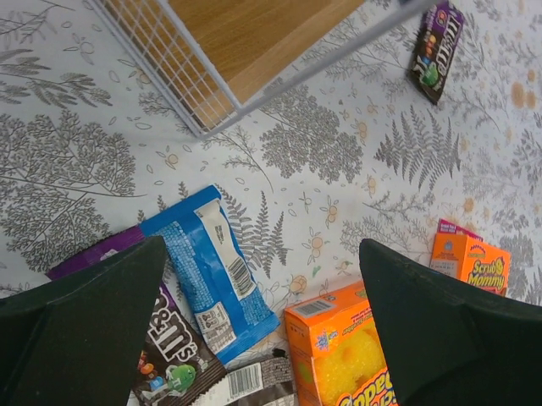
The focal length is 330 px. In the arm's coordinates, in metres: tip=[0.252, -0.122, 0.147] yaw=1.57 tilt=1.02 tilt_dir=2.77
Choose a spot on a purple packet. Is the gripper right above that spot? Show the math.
Purple packet: pixel (443, 20)
Spot straight below the gripper: (188, 235)
Error right in the image ≈ 0.301 m
Error up in the image ≈ 0.248 m
Image right, in the arm's axes = (cos(yaw), sin(yaw)) = (cos(1.57), sin(1.57)) = (0.001, 1.000)
Image up, in the arm's axes = (-sin(yaw), cos(yaw)) = (-1.000, 0.001)
Move = error right × image right + error up × image up = 0.301 × (0.001, 1.000) + 0.248 × (-1.000, 0.001) = (-0.248, 0.301) m
Goal = tip + move = (0.252, -0.122) + (-0.248, 0.301) = (0.004, 0.179) m
Length of the move = √((-0.248)² + 0.301²) = 0.390 m
Lined up (within 0.02 m)? 0.390 ≥ 0.02, so no
